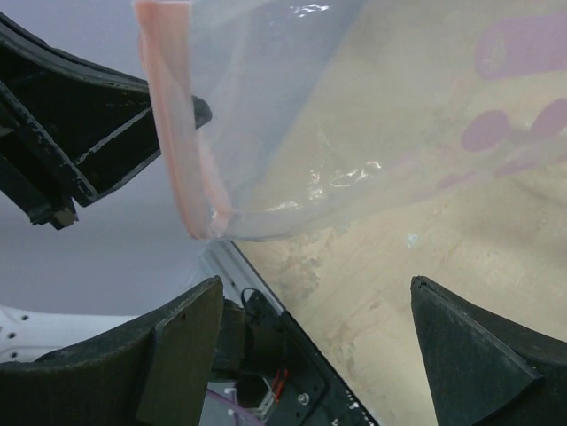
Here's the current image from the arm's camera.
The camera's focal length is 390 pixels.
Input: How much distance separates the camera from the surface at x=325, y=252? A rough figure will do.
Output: Approximately 53 centimetres.
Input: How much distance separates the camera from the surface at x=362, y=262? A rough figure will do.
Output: Approximately 47 centimetres.
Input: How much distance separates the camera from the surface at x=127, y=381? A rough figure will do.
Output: Approximately 8 centimetres.
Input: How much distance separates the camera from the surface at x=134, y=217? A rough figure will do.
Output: Approximately 66 centimetres.
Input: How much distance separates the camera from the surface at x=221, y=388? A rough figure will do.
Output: Approximately 58 centimetres.
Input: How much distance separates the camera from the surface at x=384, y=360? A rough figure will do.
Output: Approximately 41 centimetres.
